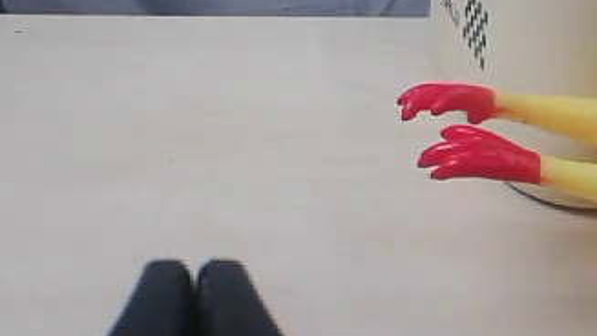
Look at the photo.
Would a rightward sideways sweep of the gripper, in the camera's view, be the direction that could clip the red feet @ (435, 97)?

Yes.

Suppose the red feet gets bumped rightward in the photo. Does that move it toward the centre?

No.

